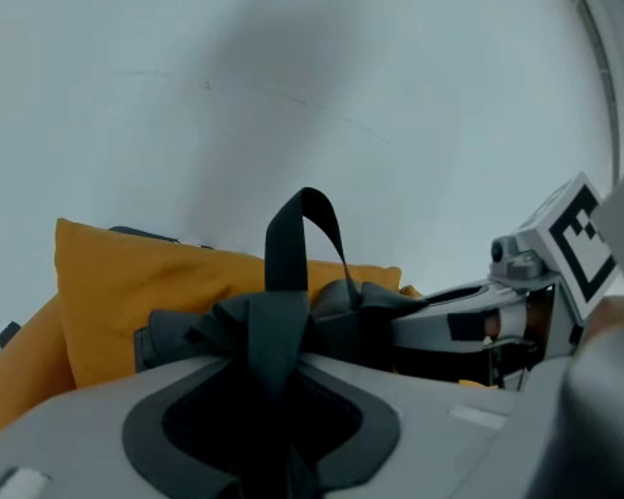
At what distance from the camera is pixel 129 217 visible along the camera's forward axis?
28.5 centimetres

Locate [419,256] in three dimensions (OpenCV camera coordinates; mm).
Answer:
(279, 18, 522)

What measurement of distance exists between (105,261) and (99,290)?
3.9 cm

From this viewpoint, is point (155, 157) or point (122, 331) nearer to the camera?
point (122, 331)

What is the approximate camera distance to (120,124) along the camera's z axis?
21.7cm

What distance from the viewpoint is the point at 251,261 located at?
27.7 centimetres

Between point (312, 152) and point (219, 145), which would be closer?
point (219, 145)

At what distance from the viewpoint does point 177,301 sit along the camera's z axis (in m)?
0.196

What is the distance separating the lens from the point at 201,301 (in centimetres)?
20.7

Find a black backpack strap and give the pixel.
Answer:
(271,357)

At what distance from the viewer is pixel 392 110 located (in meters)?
0.354

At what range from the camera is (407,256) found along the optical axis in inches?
19.99

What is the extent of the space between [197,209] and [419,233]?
0.495m

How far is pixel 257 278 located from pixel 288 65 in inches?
13.57

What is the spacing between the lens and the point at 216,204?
1.088 ft

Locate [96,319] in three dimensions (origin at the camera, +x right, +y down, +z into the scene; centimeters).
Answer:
(-24.7, 8.4, 15.0)

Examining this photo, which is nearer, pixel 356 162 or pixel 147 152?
pixel 147 152

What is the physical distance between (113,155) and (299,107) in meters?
0.335
